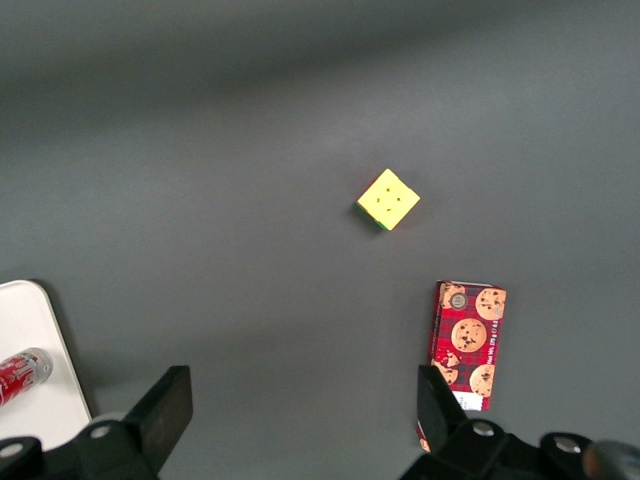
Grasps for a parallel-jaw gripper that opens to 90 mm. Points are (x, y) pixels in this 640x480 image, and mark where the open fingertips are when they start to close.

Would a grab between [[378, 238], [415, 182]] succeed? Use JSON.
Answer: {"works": true}

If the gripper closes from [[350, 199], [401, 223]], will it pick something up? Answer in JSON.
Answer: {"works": true}

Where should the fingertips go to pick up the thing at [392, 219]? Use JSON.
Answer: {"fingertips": [[363, 180], [405, 219]]}

